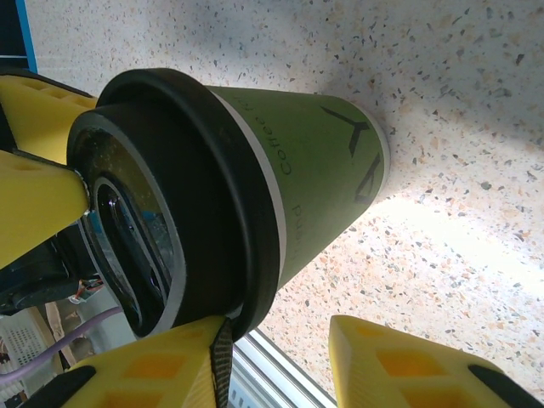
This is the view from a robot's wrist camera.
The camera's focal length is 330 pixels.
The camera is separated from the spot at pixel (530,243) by 133 millimeters.
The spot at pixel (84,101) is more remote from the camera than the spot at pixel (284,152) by 69 millimeters.
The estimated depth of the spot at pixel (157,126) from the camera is 79 millimeters.
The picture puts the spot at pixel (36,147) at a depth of 155 millimeters.
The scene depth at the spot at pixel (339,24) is 159 millimeters.
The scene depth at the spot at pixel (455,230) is 151 millimeters.
